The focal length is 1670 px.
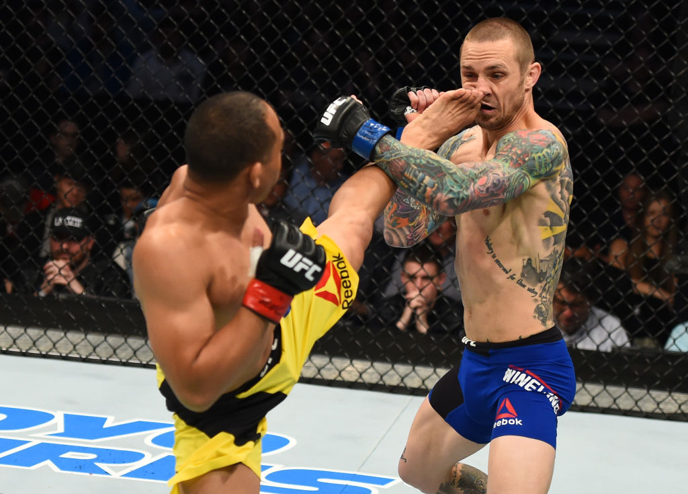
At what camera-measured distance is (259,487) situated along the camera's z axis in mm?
3115

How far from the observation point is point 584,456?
592 cm

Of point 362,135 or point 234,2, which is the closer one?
point 362,135

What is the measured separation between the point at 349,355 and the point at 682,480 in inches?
92.9

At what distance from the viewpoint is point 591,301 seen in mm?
7730

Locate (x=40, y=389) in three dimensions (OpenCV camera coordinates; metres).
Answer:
(-1.21, 0.57, 6.67)

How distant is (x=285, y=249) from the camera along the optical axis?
263 cm

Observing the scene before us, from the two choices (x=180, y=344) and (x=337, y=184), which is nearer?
(x=180, y=344)

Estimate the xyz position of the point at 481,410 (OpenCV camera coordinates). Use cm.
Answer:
(32, 39, 394)

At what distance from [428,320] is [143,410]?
1.95m

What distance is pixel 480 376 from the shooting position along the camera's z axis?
3.94 metres

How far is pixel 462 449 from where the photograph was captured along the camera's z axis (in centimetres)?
413

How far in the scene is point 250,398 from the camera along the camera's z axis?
3113 millimetres

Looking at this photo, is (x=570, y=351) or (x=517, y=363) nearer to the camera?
(x=517, y=363)

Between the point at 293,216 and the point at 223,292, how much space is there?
16.4ft

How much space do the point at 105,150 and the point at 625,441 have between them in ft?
13.2

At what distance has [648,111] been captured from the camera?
8.05 meters

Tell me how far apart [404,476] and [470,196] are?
1056 mm

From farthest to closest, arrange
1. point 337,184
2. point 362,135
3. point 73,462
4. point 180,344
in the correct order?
1. point 337,184
2. point 73,462
3. point 362,135
4. point 180,344

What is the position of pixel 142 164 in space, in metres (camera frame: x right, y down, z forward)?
(-1.04, -0.43, 8.62)

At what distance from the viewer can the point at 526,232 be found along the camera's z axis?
150 inches

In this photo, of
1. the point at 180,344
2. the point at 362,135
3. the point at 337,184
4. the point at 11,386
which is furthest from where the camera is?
the point at 337,184

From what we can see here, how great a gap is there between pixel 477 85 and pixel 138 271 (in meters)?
1.32
